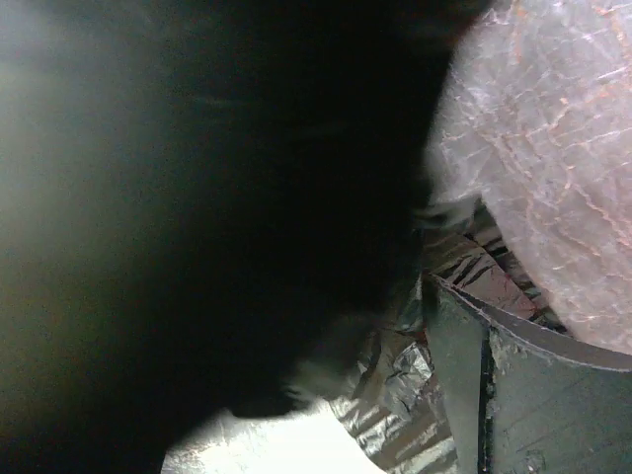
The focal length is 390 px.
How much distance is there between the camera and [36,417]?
62 millimetres

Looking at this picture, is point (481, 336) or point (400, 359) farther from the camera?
point (400, 359)

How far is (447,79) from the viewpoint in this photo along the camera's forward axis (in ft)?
0.609

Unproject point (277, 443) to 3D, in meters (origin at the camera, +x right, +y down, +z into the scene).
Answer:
(-0.022, 0.126, 0.236)

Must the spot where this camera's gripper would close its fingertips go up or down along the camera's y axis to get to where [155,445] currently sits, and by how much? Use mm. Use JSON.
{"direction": "down", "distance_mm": 40}

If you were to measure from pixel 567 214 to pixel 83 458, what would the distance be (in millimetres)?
199

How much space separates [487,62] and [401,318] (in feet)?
0.431

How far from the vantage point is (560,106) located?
6.78 inches

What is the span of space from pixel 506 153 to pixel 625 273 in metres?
0.076

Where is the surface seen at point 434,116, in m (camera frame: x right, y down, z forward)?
(0.059, -0.061, 0.191)

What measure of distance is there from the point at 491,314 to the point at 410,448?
0.148m

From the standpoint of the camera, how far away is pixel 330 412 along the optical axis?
0.734 feet

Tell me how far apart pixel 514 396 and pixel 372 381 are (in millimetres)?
139

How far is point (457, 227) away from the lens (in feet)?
0.630

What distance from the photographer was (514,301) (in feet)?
0.618

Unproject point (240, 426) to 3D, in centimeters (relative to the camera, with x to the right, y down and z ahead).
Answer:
(-4.6, 11.7, 24.1)

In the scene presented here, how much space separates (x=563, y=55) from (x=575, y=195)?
0.203 feet

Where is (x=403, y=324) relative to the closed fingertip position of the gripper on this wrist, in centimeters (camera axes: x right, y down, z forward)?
(4.9, 2.8, 5.6)

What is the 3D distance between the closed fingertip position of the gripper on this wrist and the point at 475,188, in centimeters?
9.8

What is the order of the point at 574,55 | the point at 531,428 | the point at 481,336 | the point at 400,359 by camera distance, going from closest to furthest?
the point at 531,428 → the point at 481,336 → the point at 574,55 → the point at 400,359

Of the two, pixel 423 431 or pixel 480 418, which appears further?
pixel 423 431

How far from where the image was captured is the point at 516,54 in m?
0.174

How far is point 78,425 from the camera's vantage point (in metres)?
0.072

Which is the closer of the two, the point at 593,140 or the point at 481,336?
the point at 481,336

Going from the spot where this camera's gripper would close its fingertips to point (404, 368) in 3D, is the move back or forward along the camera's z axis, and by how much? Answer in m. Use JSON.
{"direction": "forward", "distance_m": 0.058}

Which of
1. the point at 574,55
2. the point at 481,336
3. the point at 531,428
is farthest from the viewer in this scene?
the point at 574,55

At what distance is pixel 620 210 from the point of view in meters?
0.171
